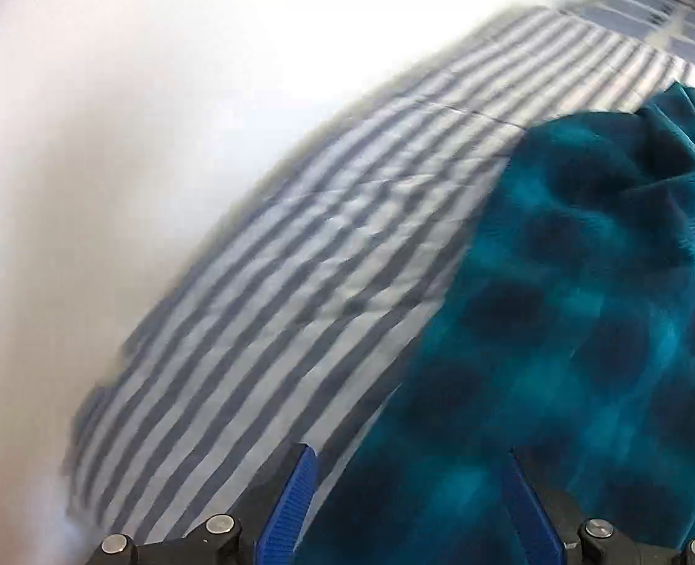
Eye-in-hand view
The camera sees the spot at pixel (504, 40) at a depth of 386 mm.
The distance between the lens and the spot at pixel (624, 456) is 130 mm.
The spot at pixel (228, 201) appears at a camera distance of 345 mm.
The spot at pixel (162, 474) sits 211 mm from the camera.
The camera's distance to the spot at pixel (684, 225) comes out to 177 mm.
From the spot at pixel (504, 40) to the spot at pixel (228, 201) it is 376 mm.
